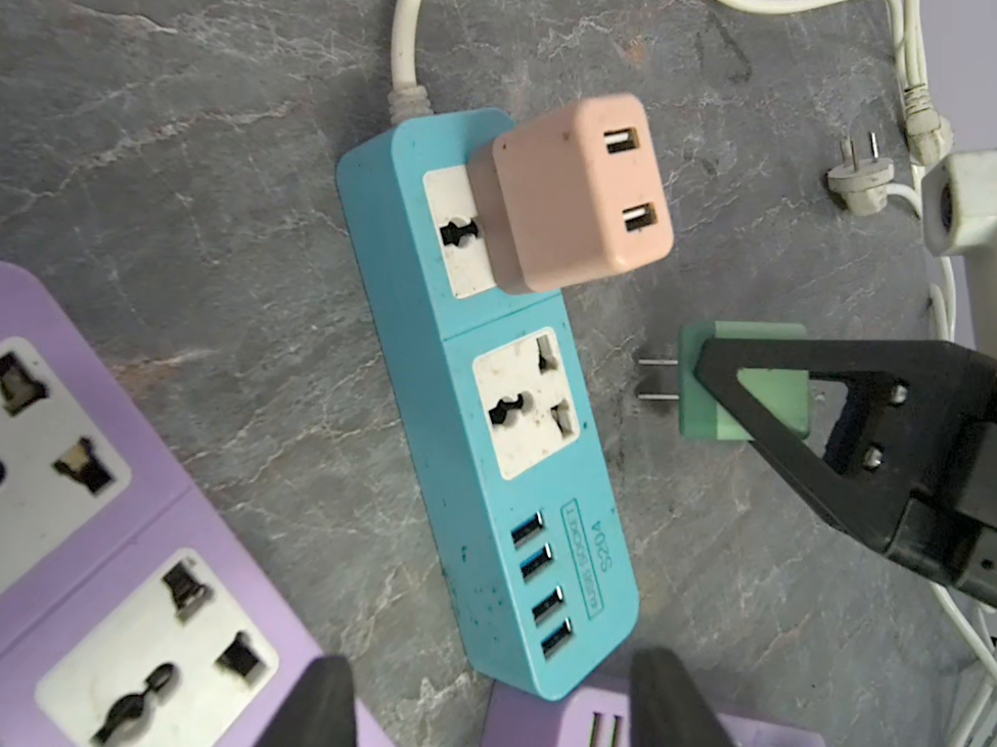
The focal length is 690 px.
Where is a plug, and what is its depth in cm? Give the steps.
Position in the image: (565, 178)
Edge pixels: (482, 215), (658, 173)
Span in the image = √((658 - 482)² + (215 - 173)²) = 181 px
Real span ≈ 4.8 cm
Distance from the camera = focal length · real span / span in the image = 690 · 4.8 / 181 = 18.3 cm
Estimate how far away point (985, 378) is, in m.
0.210
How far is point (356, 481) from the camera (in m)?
0.198
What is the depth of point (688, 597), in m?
0.284
